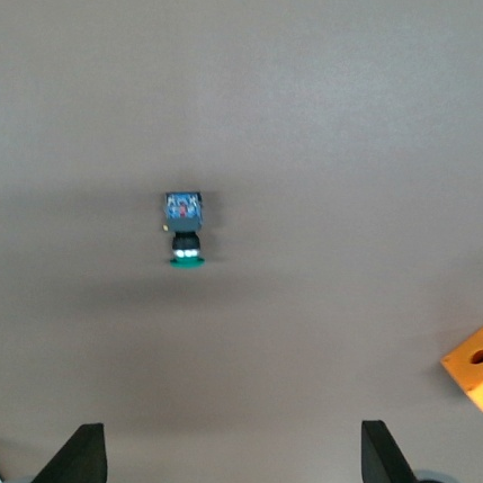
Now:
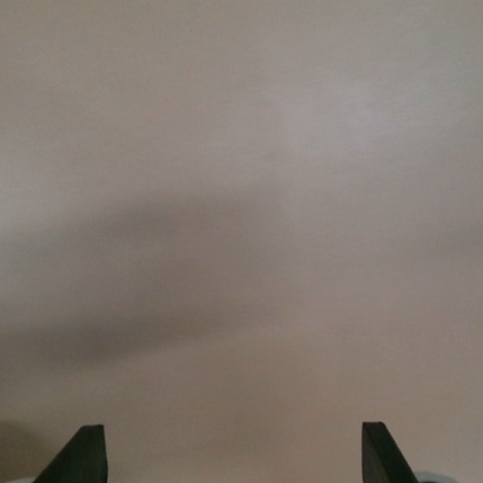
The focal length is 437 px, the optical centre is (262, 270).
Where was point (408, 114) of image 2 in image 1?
[314, 75]
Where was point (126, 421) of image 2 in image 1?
[30, 324]
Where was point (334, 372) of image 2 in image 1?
[223, 309]
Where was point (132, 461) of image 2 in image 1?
[32, 361]
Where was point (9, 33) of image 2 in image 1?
out of view
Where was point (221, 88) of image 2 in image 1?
[141, 24]
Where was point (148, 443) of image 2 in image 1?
[48, 347]
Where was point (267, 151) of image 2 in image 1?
[179, 91]
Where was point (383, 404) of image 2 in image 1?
[265, 346]
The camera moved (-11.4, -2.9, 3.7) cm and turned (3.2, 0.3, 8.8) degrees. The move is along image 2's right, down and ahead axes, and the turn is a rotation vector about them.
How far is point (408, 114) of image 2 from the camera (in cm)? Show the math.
In image 1: (314, 75)
Lens distortion: small
Without the rotation = (314, 75) rotated by (-3.2, -0.3, -8.8) degrees = (283, 98)
Disparity in x = 283 - 408 = -125 px
Pixels from centre = 283 - 262 = 21 px
Depth = (focal length · move right - pixels from centre · move ahead) / disparity = (437 · (-11.4) - 21 · 3.7) / (-125) = (-4981.8 - 77.7) / (-125) = -5059.5 / (-125) = 40.5 cm
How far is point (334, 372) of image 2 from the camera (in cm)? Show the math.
In image 1: (223, 309)
Lens distortion: small
Without the rotation = (223, 309) rotated by (-3.2, -0.3, -8.8) degrees = (229, 339)
Disparity in x = 229 - 334 = -105 px
Pixels from centre = 229 - 262 = -33 px
Depth = (focal length · move right - pixels from centre · move ahead) / disparity = (437 · (-11.4) - (-33) · 3.7) / (-105) = (-4981.8 - (-122.1)) / (-105) = -4859.7 / (-105) = 46.3 cm
